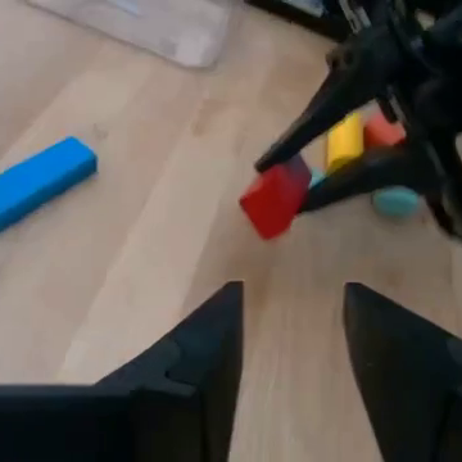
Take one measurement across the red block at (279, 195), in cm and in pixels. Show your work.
Real size ≈ 2.7 cm
Edges: (259, 175), (297, 213)
Size in pixels = √((297 - 259)² + (213 - 175)²) = 54 px
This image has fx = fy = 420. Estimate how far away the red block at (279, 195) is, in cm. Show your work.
Distance = focal length × real size / size in pixels = 420 × 2.7 / 54 = 21.0 cm
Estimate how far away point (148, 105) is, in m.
0.329
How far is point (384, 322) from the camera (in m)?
0.080
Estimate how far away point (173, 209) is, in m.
0.280
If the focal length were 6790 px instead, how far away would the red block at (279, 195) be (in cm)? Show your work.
Distance = focal length × real size / size in pixels = 6790 × 2.7 / 54 = 339.5 cm
